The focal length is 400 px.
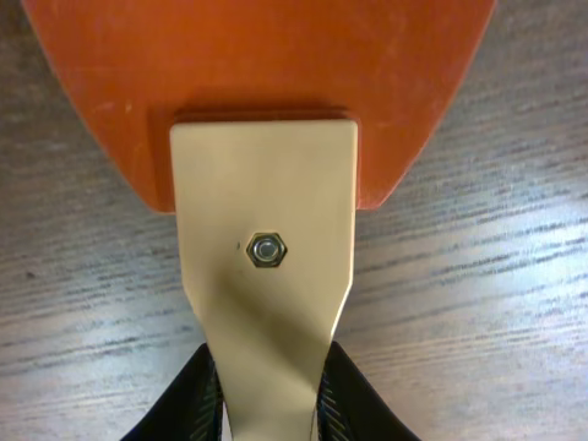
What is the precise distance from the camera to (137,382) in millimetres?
125

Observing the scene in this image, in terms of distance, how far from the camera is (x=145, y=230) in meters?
0.102

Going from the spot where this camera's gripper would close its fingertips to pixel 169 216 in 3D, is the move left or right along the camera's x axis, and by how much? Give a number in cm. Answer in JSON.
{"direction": "left", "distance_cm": 2.6}

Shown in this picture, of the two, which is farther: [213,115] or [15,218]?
[15,218]

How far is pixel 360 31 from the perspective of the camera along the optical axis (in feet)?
0.217

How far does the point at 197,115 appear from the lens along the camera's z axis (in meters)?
0.072

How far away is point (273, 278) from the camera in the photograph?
0.255 feet

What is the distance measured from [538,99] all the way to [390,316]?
68mm

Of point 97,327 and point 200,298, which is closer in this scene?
point 200,298

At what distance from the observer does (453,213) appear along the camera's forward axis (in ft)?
0.345

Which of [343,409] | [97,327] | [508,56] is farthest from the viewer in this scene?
[97,327]

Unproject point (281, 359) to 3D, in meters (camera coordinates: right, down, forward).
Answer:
(-0.003, 0.029, 0.084)

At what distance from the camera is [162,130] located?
74mm

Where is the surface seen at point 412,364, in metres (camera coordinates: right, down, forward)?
(0.037, 0.046, 0.128)

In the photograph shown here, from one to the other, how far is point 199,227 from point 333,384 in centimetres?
3.8

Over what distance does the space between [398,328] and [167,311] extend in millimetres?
69

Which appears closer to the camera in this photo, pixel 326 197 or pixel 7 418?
pixel 326 197

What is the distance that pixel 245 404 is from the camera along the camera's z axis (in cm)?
8.7

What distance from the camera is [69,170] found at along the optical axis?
9.4cm

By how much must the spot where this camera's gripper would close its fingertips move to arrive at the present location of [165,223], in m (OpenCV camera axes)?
(-0.027, -0.033, 0.006)

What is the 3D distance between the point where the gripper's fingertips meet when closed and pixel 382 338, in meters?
0.043

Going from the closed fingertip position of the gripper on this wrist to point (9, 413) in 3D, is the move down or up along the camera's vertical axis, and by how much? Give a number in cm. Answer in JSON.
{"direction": "down", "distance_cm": 3.2}

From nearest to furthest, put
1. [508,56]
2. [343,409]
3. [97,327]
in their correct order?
[343,409], [508,56], [97,327]

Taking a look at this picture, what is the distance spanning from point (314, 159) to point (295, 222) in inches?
0.47

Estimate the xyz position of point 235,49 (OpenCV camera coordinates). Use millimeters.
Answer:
(-10, -29, 67)

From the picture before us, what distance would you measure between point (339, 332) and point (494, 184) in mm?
59

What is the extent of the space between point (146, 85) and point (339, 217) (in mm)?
43
